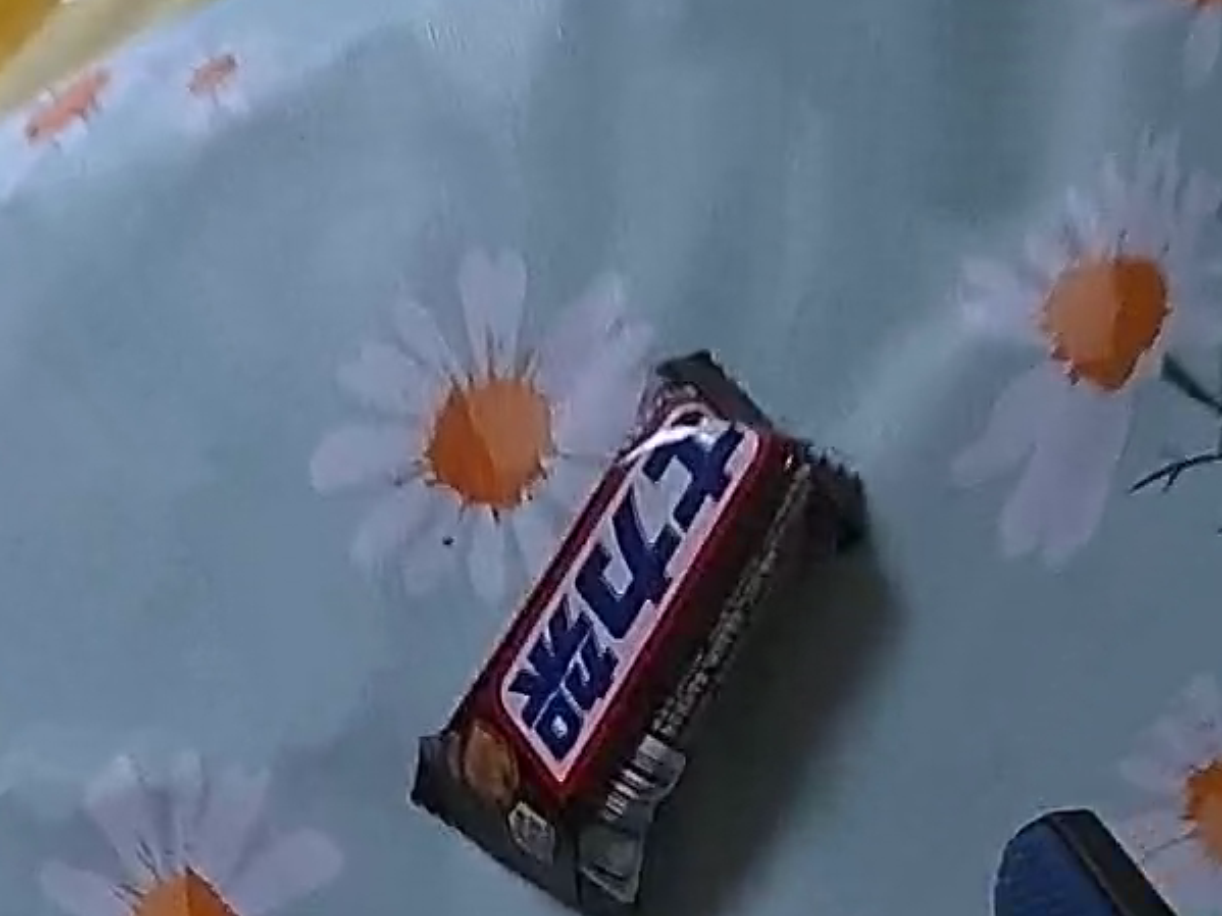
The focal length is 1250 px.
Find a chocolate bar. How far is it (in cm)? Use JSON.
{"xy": [635, 639], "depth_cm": 15.4}
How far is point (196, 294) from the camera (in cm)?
22.1
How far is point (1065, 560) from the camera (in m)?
0.150
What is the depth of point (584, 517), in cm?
16.3
